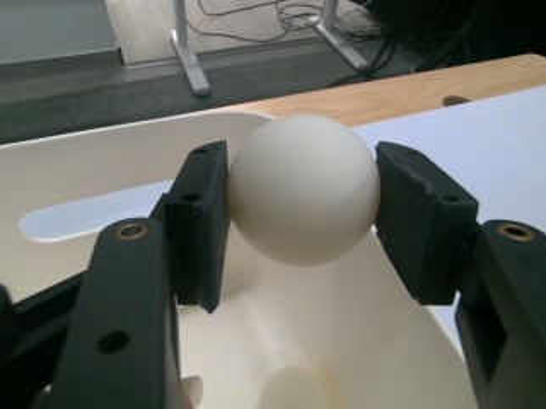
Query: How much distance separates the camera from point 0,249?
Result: Roughly 6.9 in from the viewpoint.
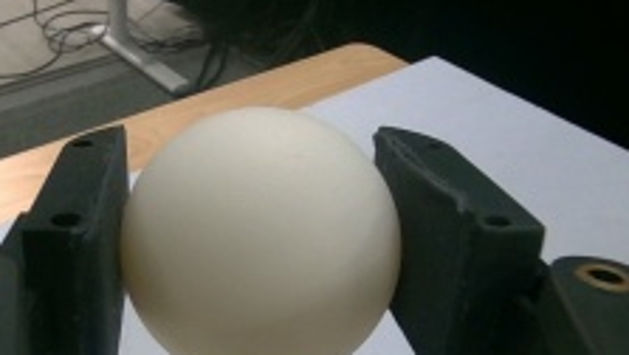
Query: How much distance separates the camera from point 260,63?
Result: Roughly 83.8 in from the viewpoint.
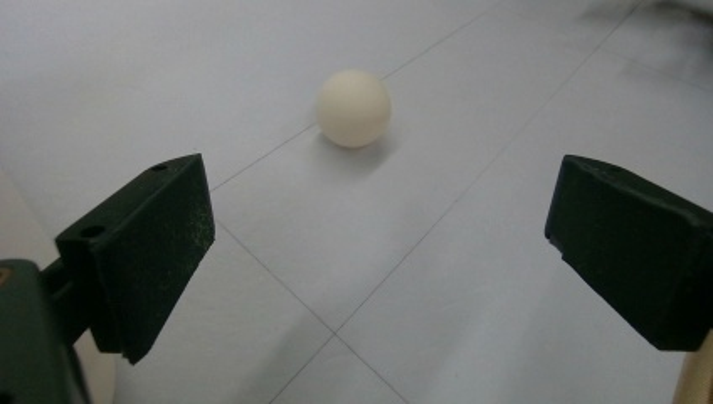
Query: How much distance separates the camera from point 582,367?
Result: Roughly 5.4 in from the viewpoint.
